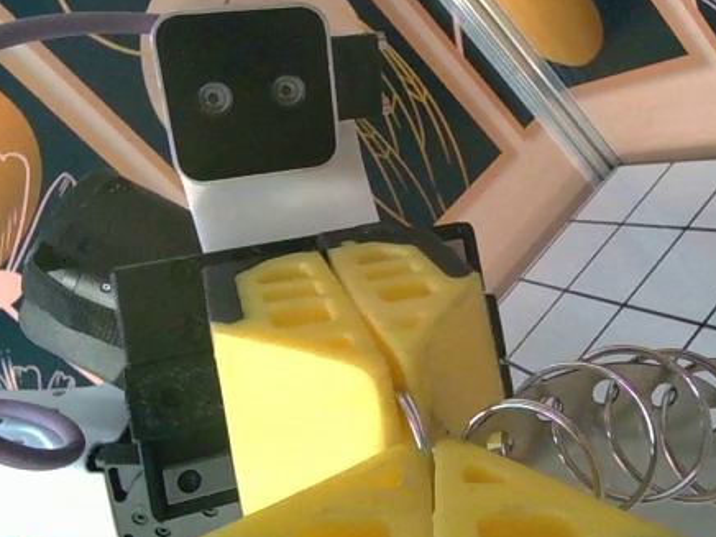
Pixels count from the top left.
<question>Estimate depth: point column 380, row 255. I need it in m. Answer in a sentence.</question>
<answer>Seen from the camera, point column 380, row 255 lies at a depth of 0.147 metres.</answer>
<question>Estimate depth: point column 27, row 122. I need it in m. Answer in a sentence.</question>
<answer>Seen from the camera, point column 27, row 122 lies at a depth of 0.694 metres.</answer>
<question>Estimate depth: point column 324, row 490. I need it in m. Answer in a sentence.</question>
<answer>Seen from the camera, point column 324, row 490 lies at a depth of 0.078 metres.</answer>
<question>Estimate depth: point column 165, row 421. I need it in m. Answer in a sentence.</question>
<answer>Seen from the camera, point column 165, row 421 lies at a depth of 0.170 metres.</answer>
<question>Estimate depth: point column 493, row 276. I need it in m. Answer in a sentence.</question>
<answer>Seen from the camera, point column 493, row 276 lies at a depth of 0.828 metres.</answer>
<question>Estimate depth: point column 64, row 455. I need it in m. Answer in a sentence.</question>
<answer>Seen from the camera, point column 64, row 455 lies at a depth of 0.259 metres.</answer>
